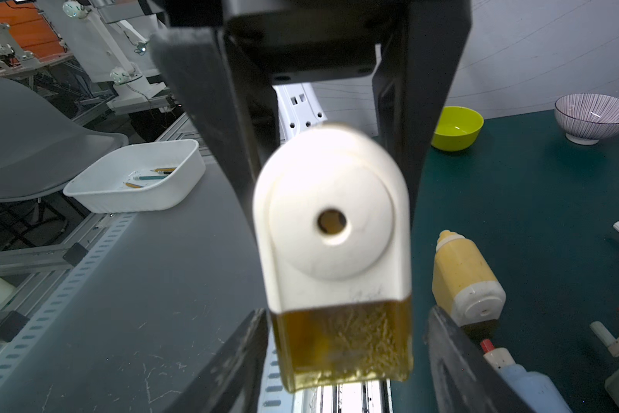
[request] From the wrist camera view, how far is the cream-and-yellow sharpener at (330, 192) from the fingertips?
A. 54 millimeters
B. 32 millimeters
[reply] A. 54 millimeters
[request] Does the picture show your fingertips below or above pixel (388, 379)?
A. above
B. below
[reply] A. above
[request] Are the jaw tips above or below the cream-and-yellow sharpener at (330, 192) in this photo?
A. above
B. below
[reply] B. below
